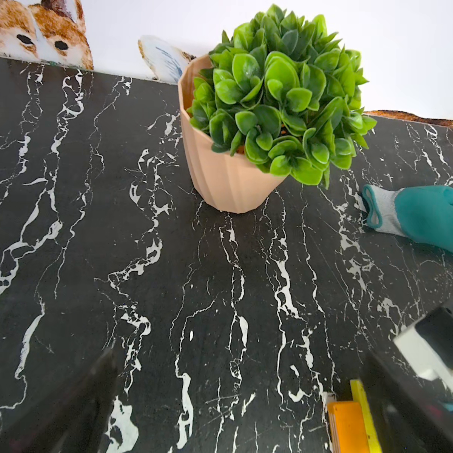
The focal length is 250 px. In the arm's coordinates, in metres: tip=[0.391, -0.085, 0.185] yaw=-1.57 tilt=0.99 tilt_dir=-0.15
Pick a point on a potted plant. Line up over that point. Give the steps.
Potted plant: pixel (274, 118)
Where the gripper would land: (204, 369)
Gap right in the picture ≈ 0.025 m
Gap up in the picture ≈ 0.141 m
Picture right, in the arm's axes = (cos(yaw), sin(yaw)) = (cos(-1.57), sin(-1.57)) = (0.001, -1.000)
Picture up, in the arm's axes = (-sin(yaw), cos(yaw)) = (1.000, 0.001)
Move = gap right × picture right + gap up × picture up = 0.025 × (0.001, -1.000) + 0.141 × (1.000, 0.001) = (0.141, -0.025) m
New position = tip + move = (0.391, -0.085) + (0.141, -0.025) = (0.532, -0.110) m
Distance to move = √(0.141² + (-0.025)²) = 0.143 m
Lined up before moving (within 0.02 m)? 0.143 ≥ 0.02, so no
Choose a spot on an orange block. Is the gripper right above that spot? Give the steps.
Orange block: pixel (349, 420)
Where the gripper would land: (204, 369)
Gap right in the picture ≈ 0.133 m
Gap up in the picture ≈ -0.039 m
Picture right, in the arm's axes = (cos(yaw), sin(yaw)) = (cos(-1.57), sin(-1.57)) = (0.001, -1.000)
Picture up, in the arm's axes = (-sin(yaw), cos(yaw)) = (1.000, 0.001)
Move = gap right × picture right + gap up × picture up = 0.133 × (0.001, -1.000) + (-0.039) × (1.000, 0.001) = (-0.039, -0.133) m
New position = tip + move = (0.391, -0.085) + (-0.039, -0.133) = (0.352, -0.218) m
Distance to move = √((-0.039)² + (-0.133)²) = 0.139 m
Lined up (within 0.02 m)? 0.139 ≥ 0.02, so no
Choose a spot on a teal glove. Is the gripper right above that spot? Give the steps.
Teal glove: pixel (417, 213)
Where the gripper would land: (204, 369)
Gap right in the picture ≈ 0.280 m
Gap up in the picture ≈ 0.176 m
Picture right, in the arm's axes = (cos(yaw), sin(yaw)) = (cos(-1.57), sin(-1.57)) = (0.001, -1.000)
Picture up, in the arm's axes = (-sin(yaw), cos(yaw)) = (1.000, 0.001)
Move = gap right × picture right + gap up × picture up = 0.280 × (0.001, -1.000) + 0.176 × (1.000, 0.001) = (0.176, -0.280) m
New position = tip + move = (0.391, -0.085) + (0.176, -0.280) = (0.567, -0.365) m
Distance to move = √(0.176² + (-0.280)²) = 0.331 m
Lined up (within 0.02 m)? 0.331 ≥ 0.02, so no
